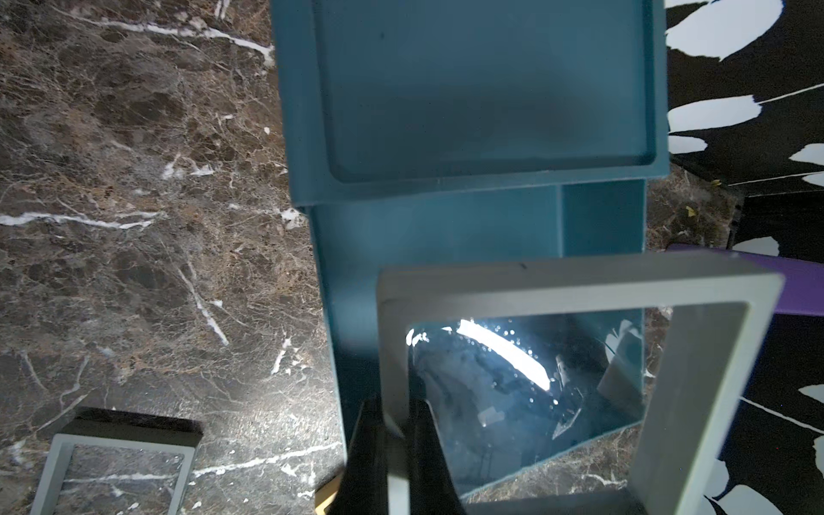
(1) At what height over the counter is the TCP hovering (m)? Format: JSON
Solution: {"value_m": 0.24}
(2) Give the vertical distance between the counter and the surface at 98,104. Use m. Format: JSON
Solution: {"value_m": 0.00}
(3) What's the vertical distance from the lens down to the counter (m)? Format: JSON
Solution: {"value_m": 0.33}
